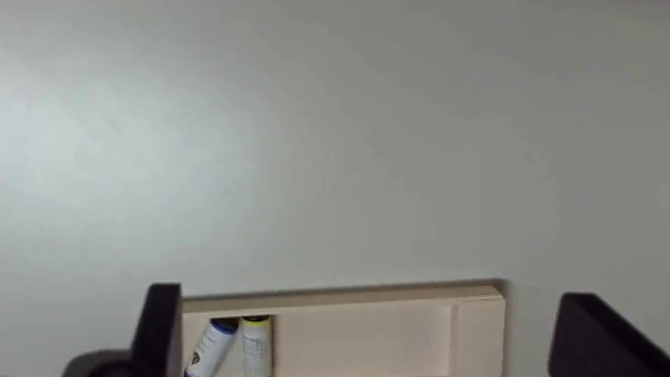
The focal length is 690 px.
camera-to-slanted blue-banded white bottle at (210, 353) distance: 21.7 in.
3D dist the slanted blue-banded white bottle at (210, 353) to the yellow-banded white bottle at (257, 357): 1.5 in.
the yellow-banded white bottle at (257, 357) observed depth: 21.9 in.
